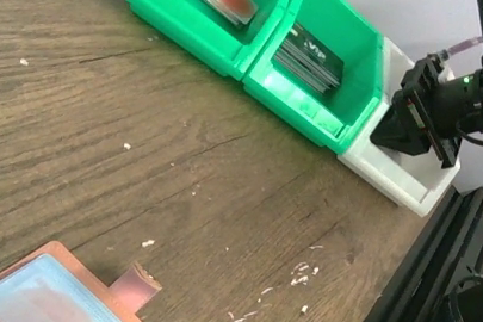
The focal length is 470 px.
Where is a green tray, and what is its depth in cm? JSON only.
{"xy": [333, 117], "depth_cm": 45.2}
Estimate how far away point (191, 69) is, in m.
0.425
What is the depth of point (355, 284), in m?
0.424
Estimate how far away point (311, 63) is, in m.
0.530
